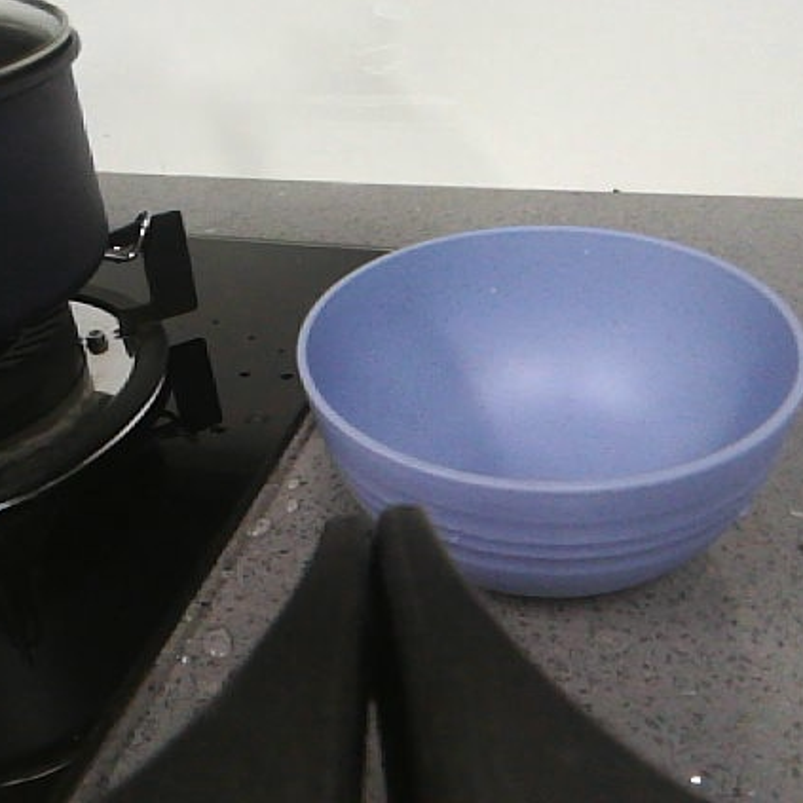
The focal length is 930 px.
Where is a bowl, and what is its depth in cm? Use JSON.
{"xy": [581, 393], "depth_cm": 34.0}
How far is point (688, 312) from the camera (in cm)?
31.3
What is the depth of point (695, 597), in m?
0.28
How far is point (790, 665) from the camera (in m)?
0.26
